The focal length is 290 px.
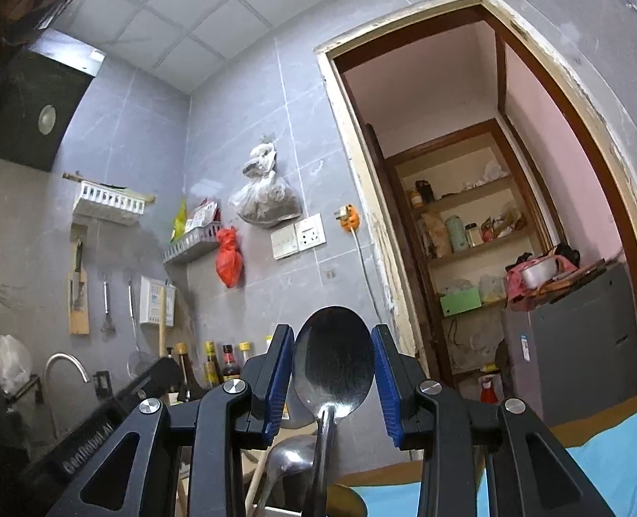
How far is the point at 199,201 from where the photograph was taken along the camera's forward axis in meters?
1.075

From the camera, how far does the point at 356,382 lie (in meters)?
0.107

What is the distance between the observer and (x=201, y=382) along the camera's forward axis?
2.559 feet

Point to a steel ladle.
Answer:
[290, 458]

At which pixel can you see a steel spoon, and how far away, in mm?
(332, 362), 110 mm

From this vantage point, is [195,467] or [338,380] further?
[338,380]

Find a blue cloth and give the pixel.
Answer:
(620,451)

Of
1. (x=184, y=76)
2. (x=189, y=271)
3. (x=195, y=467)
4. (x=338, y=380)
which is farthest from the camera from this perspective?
(x=184, y=76)

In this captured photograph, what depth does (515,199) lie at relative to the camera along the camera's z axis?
1.620 meters

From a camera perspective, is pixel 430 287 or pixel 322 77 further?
pixel 430 287

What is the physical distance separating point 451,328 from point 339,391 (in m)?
1.846

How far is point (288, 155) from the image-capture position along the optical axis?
0.870 metres

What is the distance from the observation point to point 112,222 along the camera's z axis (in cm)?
80.8

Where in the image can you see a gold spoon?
(347,504)

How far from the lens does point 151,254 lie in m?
0.930

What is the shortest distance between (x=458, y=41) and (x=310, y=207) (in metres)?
1.494

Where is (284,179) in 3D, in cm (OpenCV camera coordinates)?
(-10.5, -24.5, 86.1)

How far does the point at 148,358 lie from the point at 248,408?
36.91 inches

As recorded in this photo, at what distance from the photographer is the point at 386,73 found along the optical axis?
1457mm

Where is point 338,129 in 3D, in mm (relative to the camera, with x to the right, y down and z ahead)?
(58, -384, 795)

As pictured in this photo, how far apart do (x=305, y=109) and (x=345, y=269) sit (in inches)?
21.98
